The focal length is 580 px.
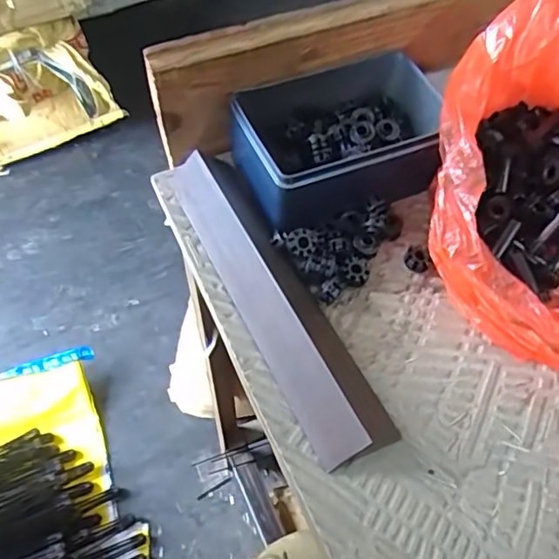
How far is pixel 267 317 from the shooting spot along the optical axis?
1.196 ft

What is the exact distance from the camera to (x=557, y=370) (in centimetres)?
36.8

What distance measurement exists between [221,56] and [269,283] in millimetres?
156

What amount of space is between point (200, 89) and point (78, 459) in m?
0.922

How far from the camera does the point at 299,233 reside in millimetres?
385

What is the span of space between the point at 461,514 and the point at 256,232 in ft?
0.709

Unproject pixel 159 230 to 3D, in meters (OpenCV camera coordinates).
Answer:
(-0.300, -0.123, 1.446)

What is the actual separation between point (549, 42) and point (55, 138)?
1.481 m

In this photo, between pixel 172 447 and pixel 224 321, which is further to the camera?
pixel 172 447

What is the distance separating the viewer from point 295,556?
0.863 metres

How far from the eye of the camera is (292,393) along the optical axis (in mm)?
344

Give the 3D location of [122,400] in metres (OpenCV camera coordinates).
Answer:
(-0.331, 0.254, 1.216)

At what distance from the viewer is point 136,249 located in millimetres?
1426

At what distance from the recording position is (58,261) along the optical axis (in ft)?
4.666

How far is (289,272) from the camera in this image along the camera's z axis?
387mm

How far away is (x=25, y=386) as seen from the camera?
3.807ft

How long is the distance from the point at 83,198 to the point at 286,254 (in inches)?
49.89

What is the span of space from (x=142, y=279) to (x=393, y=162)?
1.056 metres

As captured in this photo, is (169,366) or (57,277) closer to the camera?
(169,366)

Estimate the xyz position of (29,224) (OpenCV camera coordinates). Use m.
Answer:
(-0.640, -0.141, 1.474)

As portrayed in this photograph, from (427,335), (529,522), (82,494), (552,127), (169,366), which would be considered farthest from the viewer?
(169,366)

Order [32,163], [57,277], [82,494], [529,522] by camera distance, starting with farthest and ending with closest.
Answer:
[32,163]
[57,277]
[82,494]
[529,522]

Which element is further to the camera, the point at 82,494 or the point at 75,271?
the point at 75,271
